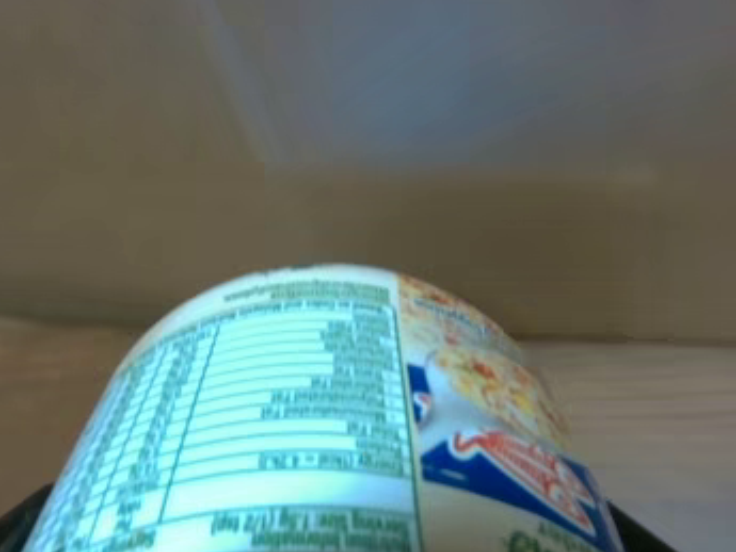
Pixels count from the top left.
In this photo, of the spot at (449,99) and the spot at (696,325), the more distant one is the spot at (696,325).
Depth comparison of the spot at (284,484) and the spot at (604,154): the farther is the spot at (604,154).
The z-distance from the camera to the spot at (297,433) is 6.9 cm.
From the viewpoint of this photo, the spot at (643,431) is 32.1 cm away.
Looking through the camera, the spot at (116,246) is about 38.7 cm away.
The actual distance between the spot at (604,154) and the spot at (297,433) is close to 22.4 cm.
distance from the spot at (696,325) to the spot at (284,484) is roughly 32.0 cm
